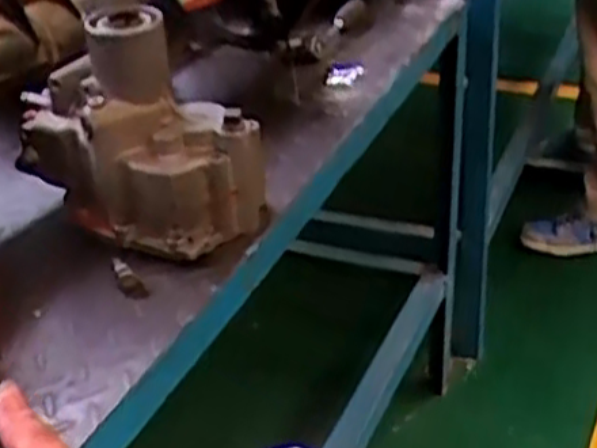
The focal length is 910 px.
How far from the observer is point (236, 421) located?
1.473 meters

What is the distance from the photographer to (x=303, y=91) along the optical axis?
96.9 centimetres

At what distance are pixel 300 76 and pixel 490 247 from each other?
0.744 m

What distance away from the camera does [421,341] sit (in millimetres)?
1469

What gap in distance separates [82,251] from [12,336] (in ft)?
0.355

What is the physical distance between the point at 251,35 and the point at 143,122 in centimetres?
34.8

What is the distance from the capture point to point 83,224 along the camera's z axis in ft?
2.505

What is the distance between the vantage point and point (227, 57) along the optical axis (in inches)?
40.95

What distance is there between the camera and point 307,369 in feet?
4.895

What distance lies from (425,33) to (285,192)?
349mm

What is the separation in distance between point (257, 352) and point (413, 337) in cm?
25.3

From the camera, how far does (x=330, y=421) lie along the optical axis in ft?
4.894

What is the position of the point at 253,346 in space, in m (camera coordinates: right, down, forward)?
(-0.074, 0.200, 1.482)

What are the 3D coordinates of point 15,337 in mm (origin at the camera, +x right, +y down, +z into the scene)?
(-211, 85, 667)

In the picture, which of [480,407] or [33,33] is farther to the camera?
[480,407]

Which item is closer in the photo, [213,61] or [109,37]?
[109,37]

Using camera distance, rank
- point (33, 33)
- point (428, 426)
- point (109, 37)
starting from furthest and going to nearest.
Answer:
point (428, 426), point (33, 33), point (109, 37)

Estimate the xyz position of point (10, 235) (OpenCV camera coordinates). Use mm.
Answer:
(-258, 10, 799)

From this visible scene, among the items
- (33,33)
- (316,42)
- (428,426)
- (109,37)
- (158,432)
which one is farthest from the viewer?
(428,426)

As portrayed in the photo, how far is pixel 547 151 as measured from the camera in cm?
191.0

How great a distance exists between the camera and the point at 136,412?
63.2 cm

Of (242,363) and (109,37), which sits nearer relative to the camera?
(109,37)

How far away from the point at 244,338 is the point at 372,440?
26.7cm
